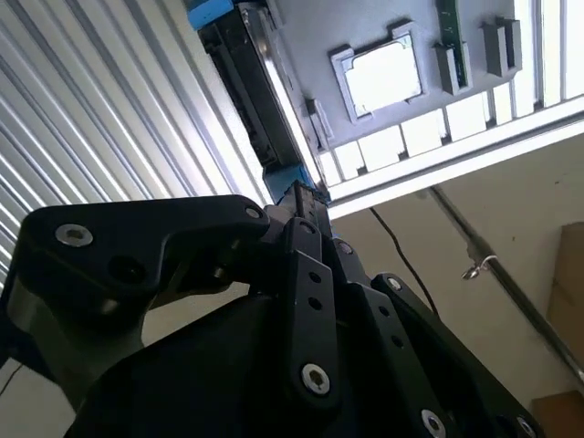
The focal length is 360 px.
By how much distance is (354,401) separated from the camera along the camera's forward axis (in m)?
0.070

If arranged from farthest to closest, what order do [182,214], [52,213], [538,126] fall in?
[538,126] > [182,214] > [52,213]

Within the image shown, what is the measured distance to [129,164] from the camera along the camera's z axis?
1.098 feet

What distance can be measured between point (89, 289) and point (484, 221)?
4.668 feet

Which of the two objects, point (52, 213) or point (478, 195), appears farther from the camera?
point (478, 195)

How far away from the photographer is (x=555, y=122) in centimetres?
32.0

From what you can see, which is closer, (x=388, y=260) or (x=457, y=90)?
(x=457, y=90)

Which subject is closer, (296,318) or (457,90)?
(296,318)

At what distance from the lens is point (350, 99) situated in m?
0.287

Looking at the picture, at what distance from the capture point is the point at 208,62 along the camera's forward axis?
288mm

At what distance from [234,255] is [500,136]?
31.3 cm

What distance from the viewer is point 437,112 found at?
1.022 ft

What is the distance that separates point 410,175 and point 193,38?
8.85 inches

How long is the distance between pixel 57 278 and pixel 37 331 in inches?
0.53

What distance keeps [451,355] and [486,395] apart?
0.012 m

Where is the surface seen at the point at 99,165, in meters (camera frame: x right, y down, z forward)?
(-0.181, -0.053, 0.335)

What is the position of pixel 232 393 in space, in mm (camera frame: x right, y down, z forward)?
(-10, 29, 60)

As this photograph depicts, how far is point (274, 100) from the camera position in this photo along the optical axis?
0.154 metres

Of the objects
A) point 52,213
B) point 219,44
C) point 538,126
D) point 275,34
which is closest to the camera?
point 52,213

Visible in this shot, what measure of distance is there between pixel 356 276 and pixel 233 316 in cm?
4.5

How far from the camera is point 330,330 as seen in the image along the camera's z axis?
7.6cm

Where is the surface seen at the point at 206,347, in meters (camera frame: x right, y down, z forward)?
(-0.016, 0.023, 0.066)

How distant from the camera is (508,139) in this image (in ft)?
1.076
